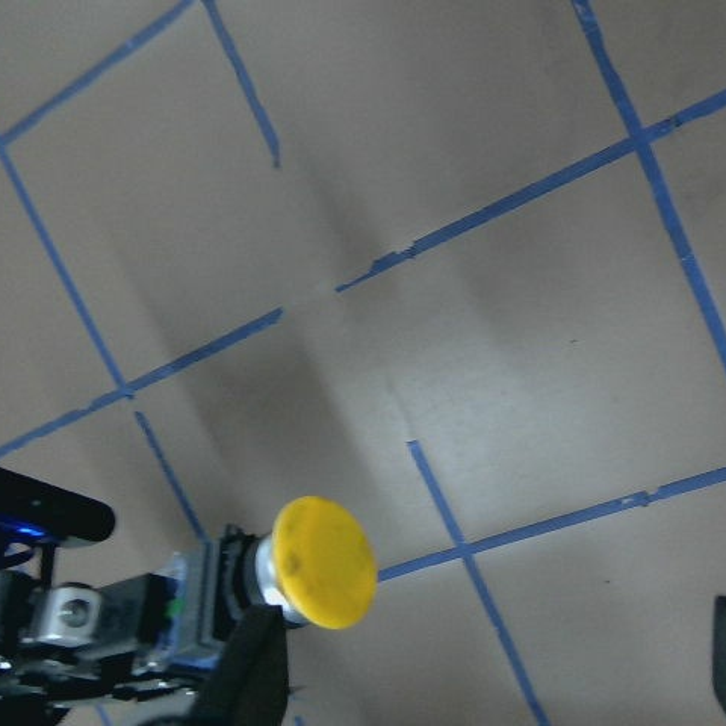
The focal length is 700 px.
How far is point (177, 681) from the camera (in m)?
0.38
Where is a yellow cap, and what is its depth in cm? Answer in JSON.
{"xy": [307, 528], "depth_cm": 36.8}
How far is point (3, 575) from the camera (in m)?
0.33
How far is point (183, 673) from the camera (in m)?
0.37
